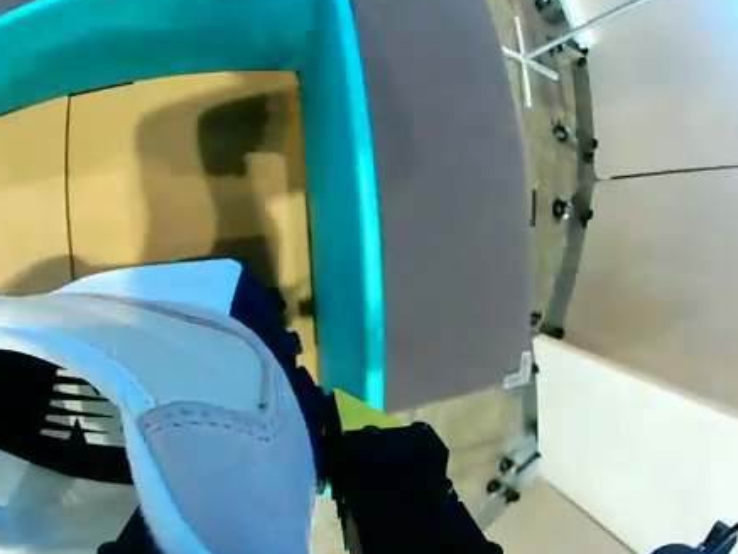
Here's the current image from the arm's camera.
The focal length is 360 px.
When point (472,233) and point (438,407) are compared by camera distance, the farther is point (438,407).
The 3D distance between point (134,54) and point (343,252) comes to 8 inches.
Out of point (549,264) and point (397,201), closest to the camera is point (397,201).
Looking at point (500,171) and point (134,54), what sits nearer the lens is point (134,54).
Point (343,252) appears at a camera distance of 8 inches.
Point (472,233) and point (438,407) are 43 inches apart.
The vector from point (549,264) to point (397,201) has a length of 51 inches.
